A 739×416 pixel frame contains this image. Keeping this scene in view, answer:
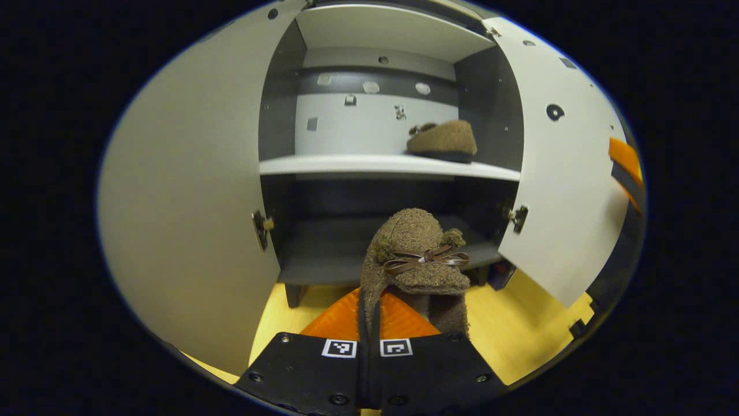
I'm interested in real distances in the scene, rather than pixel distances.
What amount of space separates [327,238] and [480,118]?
519 millimetres

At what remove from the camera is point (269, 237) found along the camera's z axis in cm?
25.2

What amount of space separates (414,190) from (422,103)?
0.972ft

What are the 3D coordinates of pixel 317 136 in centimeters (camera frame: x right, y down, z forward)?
(-14.0, -23.3, 44.6)

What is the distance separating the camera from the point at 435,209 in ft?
1.796

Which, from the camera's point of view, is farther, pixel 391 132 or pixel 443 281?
pixel 391 132

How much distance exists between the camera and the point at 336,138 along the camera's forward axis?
456 mm

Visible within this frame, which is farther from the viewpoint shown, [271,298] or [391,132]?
[391,132]

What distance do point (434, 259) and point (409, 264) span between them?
0.021 meters

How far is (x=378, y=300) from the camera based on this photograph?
0.120 meters

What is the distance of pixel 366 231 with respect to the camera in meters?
0.419

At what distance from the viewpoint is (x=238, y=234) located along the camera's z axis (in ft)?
0.546

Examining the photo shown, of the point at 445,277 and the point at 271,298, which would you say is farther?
the point at 271,298

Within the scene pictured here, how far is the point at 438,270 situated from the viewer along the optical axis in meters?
0.124

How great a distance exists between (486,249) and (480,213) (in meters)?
0.115

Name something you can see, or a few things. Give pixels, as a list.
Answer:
- open cabinet [323,173]

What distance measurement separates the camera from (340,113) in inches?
16.61

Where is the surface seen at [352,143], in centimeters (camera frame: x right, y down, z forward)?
(-4.5, -21.3, 46.7)
